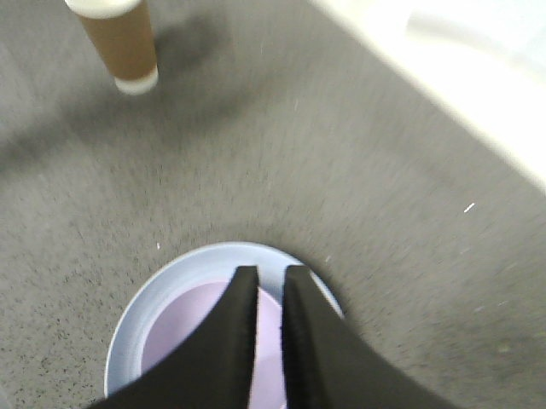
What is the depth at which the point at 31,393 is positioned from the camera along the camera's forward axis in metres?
0.378

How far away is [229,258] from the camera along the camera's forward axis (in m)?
0.435

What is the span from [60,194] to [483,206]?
1.640 ft

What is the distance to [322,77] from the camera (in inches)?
23.82

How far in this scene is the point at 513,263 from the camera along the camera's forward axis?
0.471 meters

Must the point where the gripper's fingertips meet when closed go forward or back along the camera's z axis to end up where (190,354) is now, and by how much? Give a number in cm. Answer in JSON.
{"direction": "back", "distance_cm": 3.9}

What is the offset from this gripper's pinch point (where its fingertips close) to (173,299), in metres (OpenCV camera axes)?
(-0.093, 0.070, 0.268)

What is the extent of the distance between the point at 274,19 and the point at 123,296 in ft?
1.532

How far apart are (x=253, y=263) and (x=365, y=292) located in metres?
0.120

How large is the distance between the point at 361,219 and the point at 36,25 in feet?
1.832

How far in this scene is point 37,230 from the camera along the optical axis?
0.468 m

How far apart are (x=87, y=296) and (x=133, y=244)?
0.068 m

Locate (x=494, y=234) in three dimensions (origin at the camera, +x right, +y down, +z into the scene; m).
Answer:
(0.253, 0.051, 0.488)

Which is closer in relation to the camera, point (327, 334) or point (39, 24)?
point (327, 334)

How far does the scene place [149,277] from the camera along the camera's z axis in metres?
0.446

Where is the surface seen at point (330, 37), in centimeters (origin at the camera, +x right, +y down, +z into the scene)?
(8.5, -23.6, 64.5)

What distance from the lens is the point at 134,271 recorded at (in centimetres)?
44.9

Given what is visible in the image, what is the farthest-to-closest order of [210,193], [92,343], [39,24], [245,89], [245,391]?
[39,24] → [245,89] → [210,193] → [92,343] → [245,391]

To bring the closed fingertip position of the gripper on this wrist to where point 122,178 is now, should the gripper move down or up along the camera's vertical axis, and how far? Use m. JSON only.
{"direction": "up", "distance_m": 0.045}

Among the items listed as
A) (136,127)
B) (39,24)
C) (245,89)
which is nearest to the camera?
(136,127)

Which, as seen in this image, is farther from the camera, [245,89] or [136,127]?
[245,89]

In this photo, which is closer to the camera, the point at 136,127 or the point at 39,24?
the point at 136,127

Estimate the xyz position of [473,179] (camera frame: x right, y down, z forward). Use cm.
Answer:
(24.7, -1.4, 52.6)

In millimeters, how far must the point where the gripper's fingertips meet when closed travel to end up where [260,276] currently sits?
323

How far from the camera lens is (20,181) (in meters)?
0.500

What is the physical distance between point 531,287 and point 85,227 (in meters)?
0.492

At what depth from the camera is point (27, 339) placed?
411 mm
